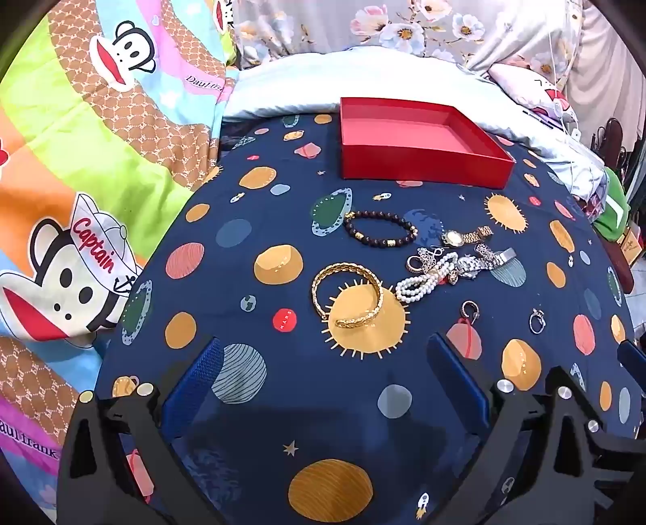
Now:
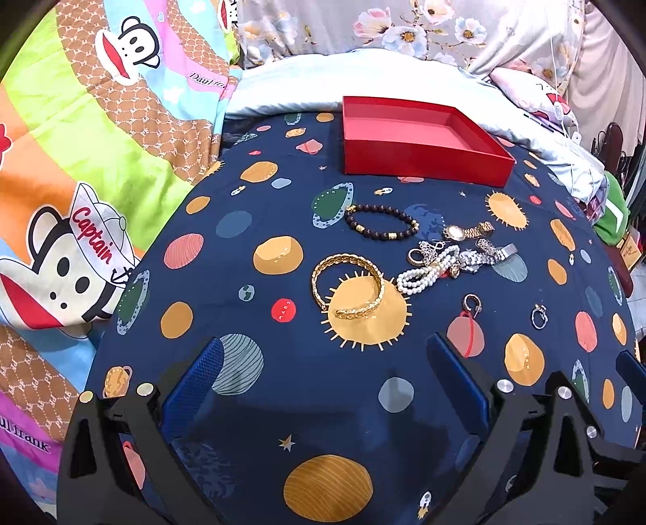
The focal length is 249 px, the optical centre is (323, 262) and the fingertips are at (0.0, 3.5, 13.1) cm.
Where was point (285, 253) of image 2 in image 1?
[285, 263]
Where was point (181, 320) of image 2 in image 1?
[184, 330]
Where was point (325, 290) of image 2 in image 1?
[325, 299]
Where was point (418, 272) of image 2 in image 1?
[417, 280]
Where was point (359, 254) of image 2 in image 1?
[358, 263]
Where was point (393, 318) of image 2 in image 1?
[391, 326]
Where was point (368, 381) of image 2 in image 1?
[367, 388]
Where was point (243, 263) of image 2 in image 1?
[244, 273]
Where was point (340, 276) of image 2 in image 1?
[340, 285]
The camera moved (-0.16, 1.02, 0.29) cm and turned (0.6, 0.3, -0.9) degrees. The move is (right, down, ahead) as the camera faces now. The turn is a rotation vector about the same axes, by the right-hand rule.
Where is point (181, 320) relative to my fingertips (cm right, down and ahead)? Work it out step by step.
Same point in image 1: (184, 330)
Lens distortion: too large to triangulate
Depth by eye ≈ 18.3 cm
Right of the camera ≈ -12.1 cm
Down from the camera ≈ 4.9 cm
From the fingertips = (right, down, depth) - fingertips = (-12.1, 4.9, 18.3) - (0.0, 3.5, 13.1) = (-12.1, 1.4, 5.2) cm
Between the fingers? no
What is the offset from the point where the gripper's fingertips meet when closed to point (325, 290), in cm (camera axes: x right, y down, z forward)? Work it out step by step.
Same point in image 1: (325, 299)
Lens distortion: small
With the camera's turn undone = (325, 299) rotated by (-0.6, -0.3, 0.9) degrees = (323, 302)
Parallax in y = 302 - 290 = 12 px
Pixels from centre = 302 - 262 = 40 px
Depth = (focal length * move down - pixels from centre * move ahead) / parallax = (249 * 1.02 - 40 * 0.29) / 12 = (253.98 - 11.6) / 12 = 242.38 / 12 = 20.2 cm
Right of the camera = (x - centre x) * depth / focal length = (325 - 323) * 20.2 / 249 = 0.2 cm
Down from the camera = (y - centre y) * depth / focal length = (290 - 262) * 20.2 / 249 = 2.3 cm
From the fingertips = (right, down, depth) - fingertips = (0.2, 2.3, 20.2) - (0.0, 3.5, 13.1) = (0.2, -1.2, 7.1) cm
Between the fingers? no
